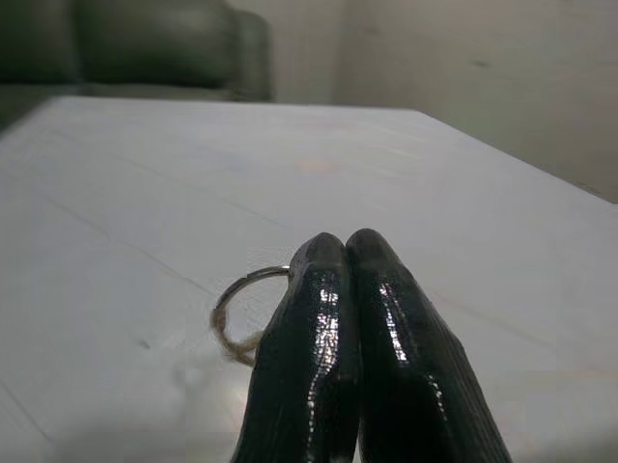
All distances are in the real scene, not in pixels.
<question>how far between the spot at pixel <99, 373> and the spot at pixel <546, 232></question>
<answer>0.404 metres</answer>
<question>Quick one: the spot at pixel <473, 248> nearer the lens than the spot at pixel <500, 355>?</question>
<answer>No</answer>
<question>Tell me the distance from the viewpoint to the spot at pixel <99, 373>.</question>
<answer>0.186 metres</answer>
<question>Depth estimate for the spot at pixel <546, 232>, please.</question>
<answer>0.395 metres</answer>
